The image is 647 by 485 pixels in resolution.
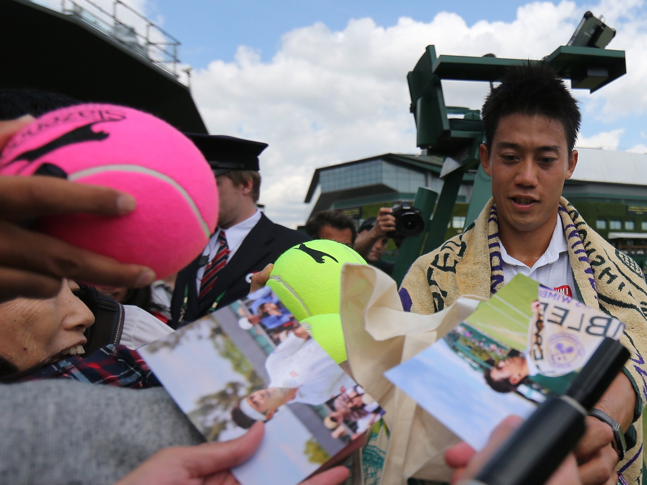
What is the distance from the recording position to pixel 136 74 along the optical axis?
11.7 m

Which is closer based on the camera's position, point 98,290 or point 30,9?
point 98,290

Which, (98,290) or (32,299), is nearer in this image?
(32,299)

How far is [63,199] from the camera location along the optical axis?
0.59 metres

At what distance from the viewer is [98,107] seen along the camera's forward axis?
2.52 feet

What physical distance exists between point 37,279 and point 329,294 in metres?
0.72

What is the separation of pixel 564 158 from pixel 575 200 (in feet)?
89.7

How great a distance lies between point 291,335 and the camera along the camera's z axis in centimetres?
79

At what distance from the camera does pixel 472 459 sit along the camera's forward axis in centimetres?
59

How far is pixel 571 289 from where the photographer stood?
1.75 m

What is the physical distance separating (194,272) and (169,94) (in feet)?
37.7

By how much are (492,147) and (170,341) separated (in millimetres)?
1640

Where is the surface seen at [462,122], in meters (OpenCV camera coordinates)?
(1.23, -1.06, 3.87)

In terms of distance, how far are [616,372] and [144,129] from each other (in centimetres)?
84

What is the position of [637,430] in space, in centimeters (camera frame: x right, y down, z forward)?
(103, 62, 144)

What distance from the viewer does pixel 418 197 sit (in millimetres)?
4090

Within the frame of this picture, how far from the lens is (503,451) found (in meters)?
0.56

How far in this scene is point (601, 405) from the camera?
1114 mm

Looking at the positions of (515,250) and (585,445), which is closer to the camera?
(585,445)

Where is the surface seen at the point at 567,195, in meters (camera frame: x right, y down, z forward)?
(14.16, -2.74, 25.44)

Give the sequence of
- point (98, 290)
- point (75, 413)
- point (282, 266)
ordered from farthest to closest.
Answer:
point (98, 290) > point (282, 266) > point (75, 413)

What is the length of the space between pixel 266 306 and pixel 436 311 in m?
1.08

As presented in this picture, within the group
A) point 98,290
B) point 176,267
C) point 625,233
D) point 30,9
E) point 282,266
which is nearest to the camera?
point 176,267
